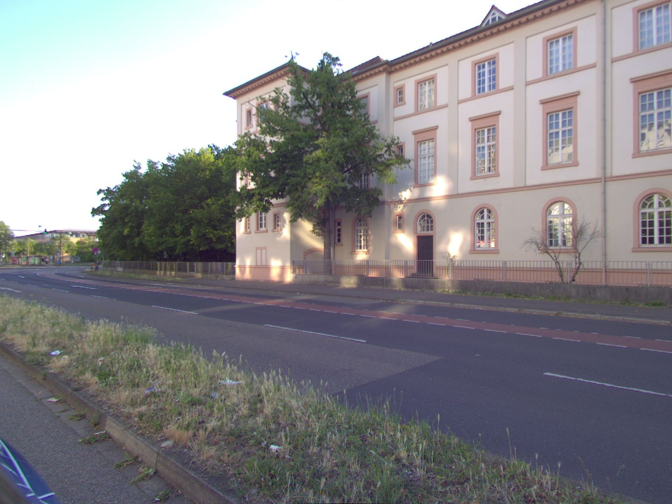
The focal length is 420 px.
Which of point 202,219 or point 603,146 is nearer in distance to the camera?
point 603,146

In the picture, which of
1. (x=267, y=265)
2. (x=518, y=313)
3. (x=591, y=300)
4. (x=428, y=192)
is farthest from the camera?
(x=267, y=265)

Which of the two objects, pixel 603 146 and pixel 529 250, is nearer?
pixel 603 146

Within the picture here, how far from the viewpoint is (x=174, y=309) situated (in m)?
13.1

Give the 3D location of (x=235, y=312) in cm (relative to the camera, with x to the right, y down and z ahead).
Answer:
(-291, 170, 1224)

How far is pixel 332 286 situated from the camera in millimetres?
22680

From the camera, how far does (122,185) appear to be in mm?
38890

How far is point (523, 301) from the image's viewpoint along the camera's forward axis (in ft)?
48.4

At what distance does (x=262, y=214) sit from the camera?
27512mm

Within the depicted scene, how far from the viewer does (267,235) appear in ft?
87.8

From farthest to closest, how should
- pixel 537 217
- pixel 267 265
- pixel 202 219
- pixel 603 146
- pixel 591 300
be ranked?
pixel 202 219 > pixel 267 265 > pixel 537 217 > pixel 603 146 > pixel 591 300

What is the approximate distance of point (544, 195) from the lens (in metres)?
19.2

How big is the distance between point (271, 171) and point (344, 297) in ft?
33.1

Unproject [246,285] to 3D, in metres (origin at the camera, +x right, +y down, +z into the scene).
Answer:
(-5.50, 2.00, 25.88)

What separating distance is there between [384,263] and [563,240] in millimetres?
9731

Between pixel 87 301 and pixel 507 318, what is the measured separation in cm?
1455

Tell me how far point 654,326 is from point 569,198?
9.89 metres

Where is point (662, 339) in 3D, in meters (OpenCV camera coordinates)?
(6.36, 1.66, 8.03)

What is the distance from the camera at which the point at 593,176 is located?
58.7ft

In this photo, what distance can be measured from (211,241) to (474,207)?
23944mm

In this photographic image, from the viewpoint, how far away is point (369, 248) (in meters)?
25.8

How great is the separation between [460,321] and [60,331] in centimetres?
848
